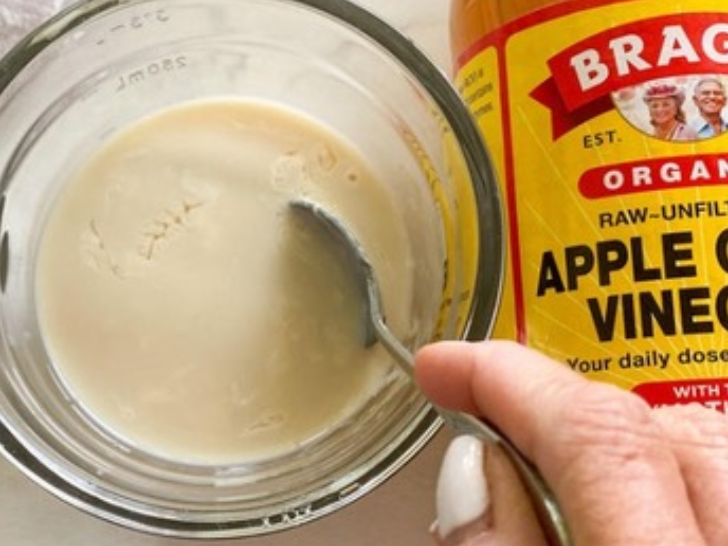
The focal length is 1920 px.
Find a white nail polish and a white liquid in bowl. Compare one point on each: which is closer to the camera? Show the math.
White nail polish: pixel (460, 487), depth ≈ 35.1 cm
White liquid in bowl: pixel (219, 280), depth ≈ 42.8 cm
Compare the depths: 35.1 < 42.8
Closer: white nail polish
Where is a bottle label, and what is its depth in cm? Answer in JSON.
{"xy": [712, 219], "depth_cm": 38.0}
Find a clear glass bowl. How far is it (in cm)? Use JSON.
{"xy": [123, 89], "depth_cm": 45.2}
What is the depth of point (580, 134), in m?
0.387
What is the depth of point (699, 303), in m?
0.380
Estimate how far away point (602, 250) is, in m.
0.384
